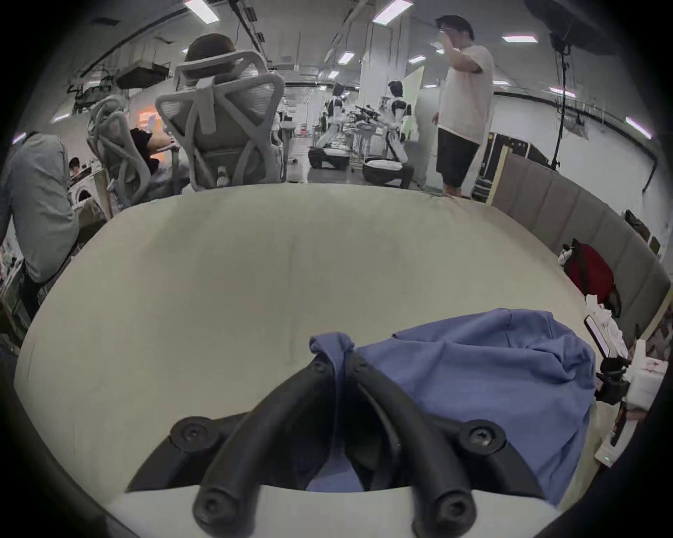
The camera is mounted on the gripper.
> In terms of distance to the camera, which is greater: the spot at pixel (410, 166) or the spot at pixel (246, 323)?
The spot at pixel (410, 166).
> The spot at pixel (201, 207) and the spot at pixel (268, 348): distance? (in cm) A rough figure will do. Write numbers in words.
Fifty-seven centimetres.
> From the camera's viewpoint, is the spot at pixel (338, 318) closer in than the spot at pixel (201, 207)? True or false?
True.
